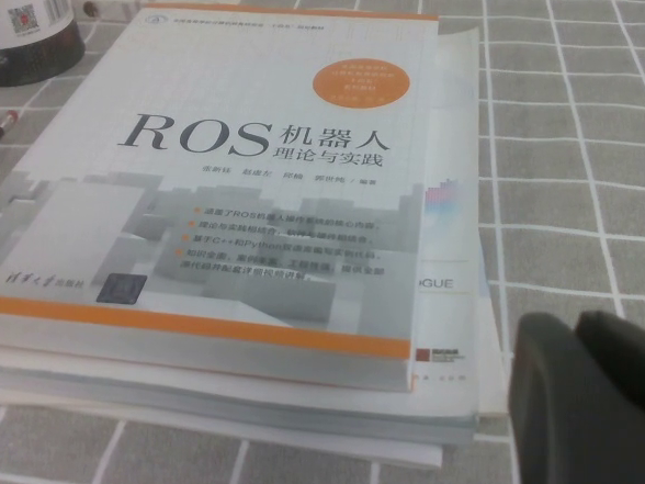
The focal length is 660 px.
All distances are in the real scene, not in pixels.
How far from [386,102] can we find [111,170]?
139 millimetres

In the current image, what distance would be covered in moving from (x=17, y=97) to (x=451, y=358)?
0.338m

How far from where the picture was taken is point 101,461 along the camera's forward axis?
24.0 centimetres

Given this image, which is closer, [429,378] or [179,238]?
[429,378]

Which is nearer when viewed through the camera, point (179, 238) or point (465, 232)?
point (179, 238)

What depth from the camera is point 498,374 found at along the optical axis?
25.8cm

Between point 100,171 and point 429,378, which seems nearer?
point 429,378

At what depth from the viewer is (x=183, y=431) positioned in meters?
0.247

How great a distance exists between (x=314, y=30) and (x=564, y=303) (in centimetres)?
21.7

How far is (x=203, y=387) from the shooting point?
23.9 centimetres

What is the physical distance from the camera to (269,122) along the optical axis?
327mm

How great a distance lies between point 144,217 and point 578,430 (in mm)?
225

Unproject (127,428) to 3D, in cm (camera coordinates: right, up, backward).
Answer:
(-7.3, -7.0, -24.9)

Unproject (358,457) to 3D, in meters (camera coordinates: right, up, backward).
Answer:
(0.013, -0.077, -0.238)

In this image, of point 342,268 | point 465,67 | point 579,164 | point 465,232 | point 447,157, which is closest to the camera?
point 342,268

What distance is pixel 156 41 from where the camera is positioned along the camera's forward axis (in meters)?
0.391

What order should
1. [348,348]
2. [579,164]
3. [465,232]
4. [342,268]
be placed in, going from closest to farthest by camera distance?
[348,348]
[342,268]
[465,232]
[579,164]

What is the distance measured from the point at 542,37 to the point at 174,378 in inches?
14.45

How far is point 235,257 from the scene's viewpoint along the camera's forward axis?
0.258 m

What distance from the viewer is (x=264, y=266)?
0.254 metres

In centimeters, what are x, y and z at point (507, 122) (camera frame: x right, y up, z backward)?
(10.9, 7.1, -39.4)

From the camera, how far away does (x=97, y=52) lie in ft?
1.558

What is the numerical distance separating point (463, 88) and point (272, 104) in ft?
0.382
